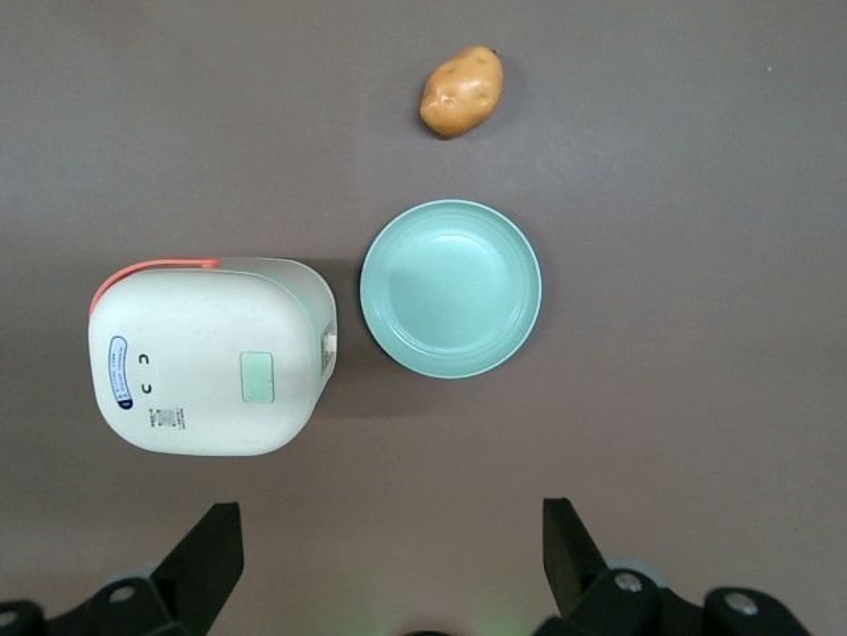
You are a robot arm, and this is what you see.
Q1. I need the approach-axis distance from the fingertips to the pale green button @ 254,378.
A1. roughly 260 mm

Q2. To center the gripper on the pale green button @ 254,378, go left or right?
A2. left

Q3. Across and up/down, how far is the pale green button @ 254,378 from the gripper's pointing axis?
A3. 135 mm left, 29 mm down

